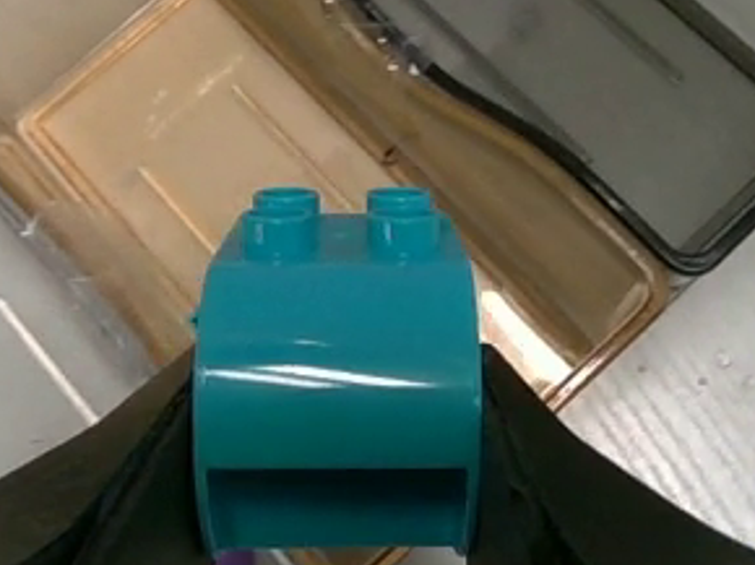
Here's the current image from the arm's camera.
Is the cyan rounded lego at x=337, y=371 too wide to fit in the gripper, which opens to 3.1 inches?
Options: Yes | No
No
Along the camera's depth axis, is the cyan rounded lego at x=337, y=371 farther or closer than the smoky grey container at x=649, y=6?
Options: closer | farther
closer
The tan container at x=154, y=58 stays put; to reach it, must the cyan rounded lego at x=337, y=371 move farther from the camera or closer to it?
Options: closer | farther
farther
